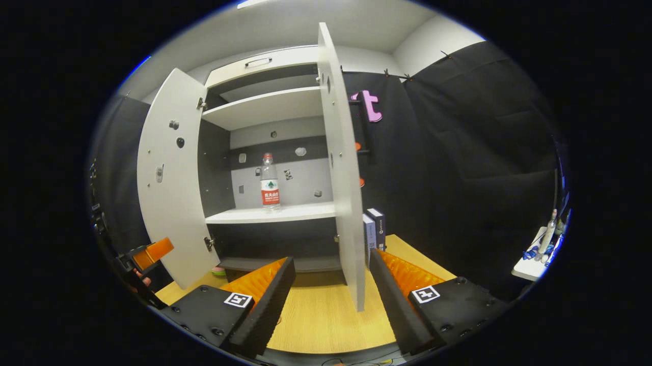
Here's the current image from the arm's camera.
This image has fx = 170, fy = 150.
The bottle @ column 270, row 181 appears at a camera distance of 0.58 meters.
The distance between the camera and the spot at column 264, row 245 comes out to 0.75 meters.
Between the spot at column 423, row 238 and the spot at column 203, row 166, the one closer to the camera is the spot at column 203, row 166.
